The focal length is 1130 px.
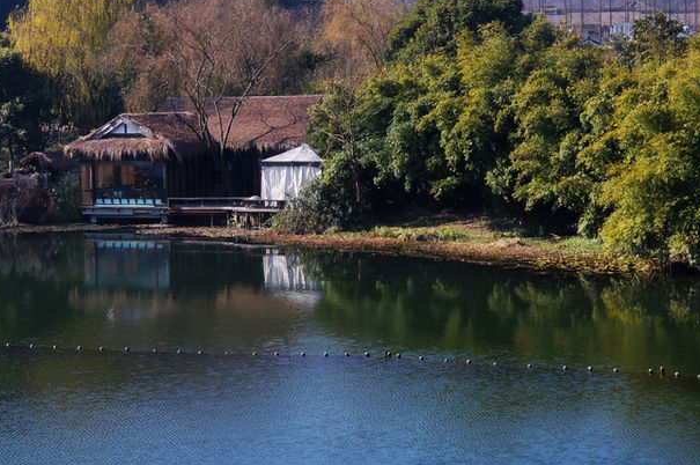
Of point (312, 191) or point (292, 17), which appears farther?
point (292, 17)

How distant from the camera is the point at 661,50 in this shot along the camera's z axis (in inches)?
992

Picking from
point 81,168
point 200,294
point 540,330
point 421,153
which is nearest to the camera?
point 540,330

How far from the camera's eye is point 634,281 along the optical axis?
20.6m

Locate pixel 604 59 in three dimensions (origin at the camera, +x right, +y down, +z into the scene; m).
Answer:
(6.12, -4.16, 26.50)

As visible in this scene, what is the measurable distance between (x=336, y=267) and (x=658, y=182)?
709 centimetres

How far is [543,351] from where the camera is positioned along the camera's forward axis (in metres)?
15.2

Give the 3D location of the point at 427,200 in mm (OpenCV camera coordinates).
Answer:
(2020, -828, 29272)

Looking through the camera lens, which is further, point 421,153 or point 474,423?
point 421,153

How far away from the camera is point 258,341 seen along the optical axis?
640 inches

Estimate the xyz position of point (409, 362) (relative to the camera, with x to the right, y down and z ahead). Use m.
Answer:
(0.78, 1.70, 14.86)

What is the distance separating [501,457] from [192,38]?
2612 cm

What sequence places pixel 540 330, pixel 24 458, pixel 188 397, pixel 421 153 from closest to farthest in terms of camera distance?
pixel 24 458 → pixel 188 397 → pixel 540 330 → pixel 421 153

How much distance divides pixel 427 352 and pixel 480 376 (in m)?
1.56

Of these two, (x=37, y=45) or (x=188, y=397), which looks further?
(x=37, y=45)

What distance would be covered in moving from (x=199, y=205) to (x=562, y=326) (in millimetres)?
17162

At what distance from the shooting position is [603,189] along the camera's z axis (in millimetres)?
22087

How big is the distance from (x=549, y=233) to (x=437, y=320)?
8894 mm

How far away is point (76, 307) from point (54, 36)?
69.1ft

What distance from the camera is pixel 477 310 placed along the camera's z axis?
60.5 feet

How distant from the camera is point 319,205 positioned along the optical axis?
2878cm

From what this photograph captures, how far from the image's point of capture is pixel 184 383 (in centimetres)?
1391

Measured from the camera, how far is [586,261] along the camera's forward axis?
22.7m
